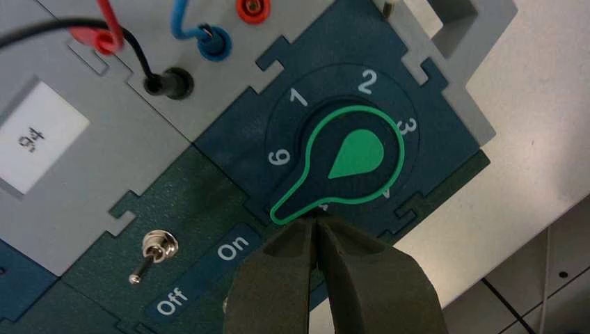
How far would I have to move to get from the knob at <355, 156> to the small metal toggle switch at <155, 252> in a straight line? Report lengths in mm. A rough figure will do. ~105 millimeters
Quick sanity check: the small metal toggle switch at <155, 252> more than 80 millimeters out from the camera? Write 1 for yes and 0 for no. 1
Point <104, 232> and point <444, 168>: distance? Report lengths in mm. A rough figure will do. ~174 millimeters
